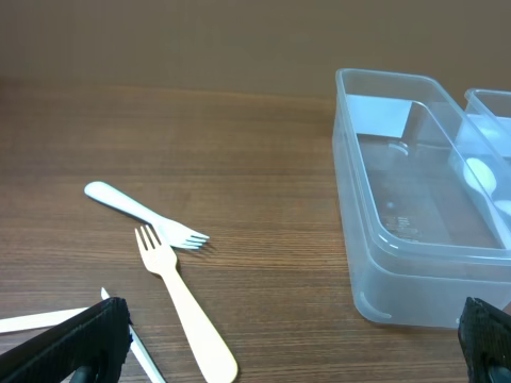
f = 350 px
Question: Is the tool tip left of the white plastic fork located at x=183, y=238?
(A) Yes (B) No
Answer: B

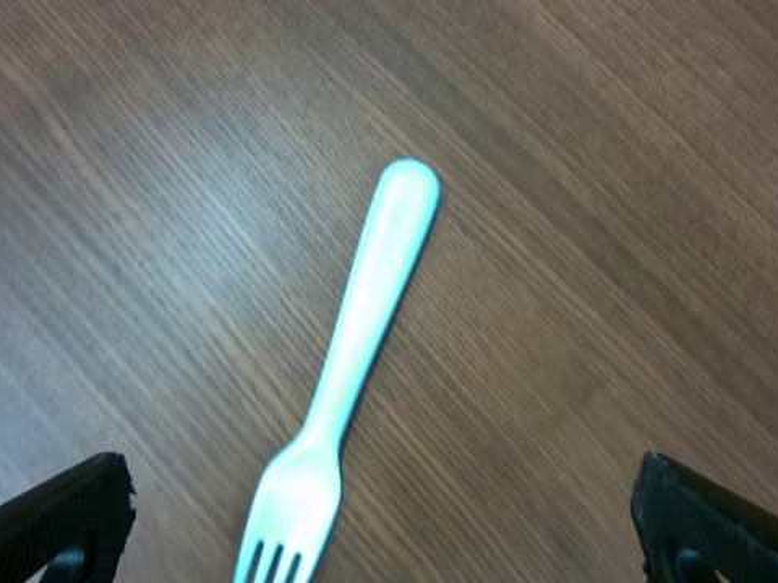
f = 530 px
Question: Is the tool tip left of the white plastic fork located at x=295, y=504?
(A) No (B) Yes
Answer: A

